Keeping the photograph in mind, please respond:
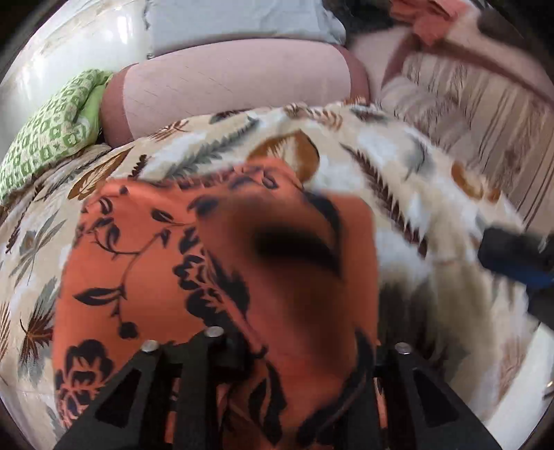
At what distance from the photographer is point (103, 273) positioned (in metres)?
0.11

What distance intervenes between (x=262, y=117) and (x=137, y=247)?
365 mm

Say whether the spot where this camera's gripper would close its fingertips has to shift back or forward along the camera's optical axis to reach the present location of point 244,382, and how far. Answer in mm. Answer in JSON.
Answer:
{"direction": "back", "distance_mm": 57}

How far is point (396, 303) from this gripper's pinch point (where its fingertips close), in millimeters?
91

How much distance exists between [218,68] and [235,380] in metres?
0.58

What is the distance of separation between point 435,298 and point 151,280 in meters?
0.22

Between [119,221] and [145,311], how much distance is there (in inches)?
3.74

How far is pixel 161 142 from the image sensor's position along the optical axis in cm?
34.4

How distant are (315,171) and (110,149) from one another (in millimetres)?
496

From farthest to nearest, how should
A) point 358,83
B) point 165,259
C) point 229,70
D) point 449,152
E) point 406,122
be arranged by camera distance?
point 358,83 → point 406,122 → point 229,70 → point 449,152 → point 165,259

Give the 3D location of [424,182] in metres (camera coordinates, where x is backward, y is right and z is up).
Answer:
(-0.238, 0.208, 0.078)

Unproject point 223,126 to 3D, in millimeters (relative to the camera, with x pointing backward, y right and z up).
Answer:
(-361, -103, 215)

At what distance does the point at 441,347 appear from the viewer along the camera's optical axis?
0.372ft

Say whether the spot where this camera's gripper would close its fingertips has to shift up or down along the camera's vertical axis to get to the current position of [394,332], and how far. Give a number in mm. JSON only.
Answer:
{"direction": "down", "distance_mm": 34}

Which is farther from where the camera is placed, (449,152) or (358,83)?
(358,83)

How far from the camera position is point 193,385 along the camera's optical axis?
0.162 ft

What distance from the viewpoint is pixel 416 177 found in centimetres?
24.7

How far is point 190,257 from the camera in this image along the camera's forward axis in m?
0.13

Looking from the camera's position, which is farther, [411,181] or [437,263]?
[411,181]

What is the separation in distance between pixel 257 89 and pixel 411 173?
407 millimetres

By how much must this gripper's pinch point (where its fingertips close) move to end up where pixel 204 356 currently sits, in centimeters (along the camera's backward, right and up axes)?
(6.7, -2.5, -0.7)

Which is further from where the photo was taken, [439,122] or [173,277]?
[439,122]

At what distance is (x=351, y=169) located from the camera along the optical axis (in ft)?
0.88

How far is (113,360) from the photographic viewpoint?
7.5cm

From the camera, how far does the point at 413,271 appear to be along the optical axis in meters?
0.15

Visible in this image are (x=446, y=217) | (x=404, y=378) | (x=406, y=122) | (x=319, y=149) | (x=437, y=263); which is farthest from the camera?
(x=406, y=122)

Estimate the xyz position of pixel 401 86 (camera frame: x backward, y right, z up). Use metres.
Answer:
(-0.438, 0.382, 0.461)
